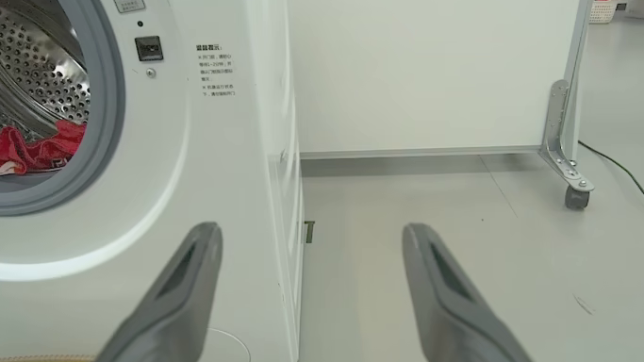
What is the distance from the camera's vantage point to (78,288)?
1.615 ft

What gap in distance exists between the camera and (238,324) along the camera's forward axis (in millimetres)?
525

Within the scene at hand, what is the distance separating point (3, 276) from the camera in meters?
0.49

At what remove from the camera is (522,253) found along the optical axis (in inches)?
33.82

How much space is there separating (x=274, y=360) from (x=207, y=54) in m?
0.37

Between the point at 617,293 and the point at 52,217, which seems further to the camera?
the point at 617,293

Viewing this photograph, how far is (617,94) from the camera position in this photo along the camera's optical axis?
61.24 inches

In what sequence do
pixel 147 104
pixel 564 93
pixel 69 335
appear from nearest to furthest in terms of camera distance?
pixel 147 104 < pixel 69 335 < pixel 564 93

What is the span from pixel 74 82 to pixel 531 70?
0.88 meters

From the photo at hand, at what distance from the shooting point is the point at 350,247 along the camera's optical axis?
88.0 cm

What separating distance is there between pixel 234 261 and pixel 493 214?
2.160ft

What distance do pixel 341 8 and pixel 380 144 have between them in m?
0.32

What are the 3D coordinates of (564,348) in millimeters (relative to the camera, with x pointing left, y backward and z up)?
(-340, -664, -236)

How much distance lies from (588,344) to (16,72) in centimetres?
97.1

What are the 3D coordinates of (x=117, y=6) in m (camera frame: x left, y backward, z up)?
(0.168, -0.373, 0.143)

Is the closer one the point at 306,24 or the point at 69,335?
the point at 69,335

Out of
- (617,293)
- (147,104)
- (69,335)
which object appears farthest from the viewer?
(617,293)

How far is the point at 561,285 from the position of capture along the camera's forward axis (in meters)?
0.78

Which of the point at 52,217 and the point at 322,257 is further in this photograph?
the point at 322,257

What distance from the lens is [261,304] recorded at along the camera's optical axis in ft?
1.68

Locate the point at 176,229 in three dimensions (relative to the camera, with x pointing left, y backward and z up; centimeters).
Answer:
(14.6, -45.8, -4.9)

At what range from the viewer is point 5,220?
471mm

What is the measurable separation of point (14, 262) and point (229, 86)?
0.33 metres
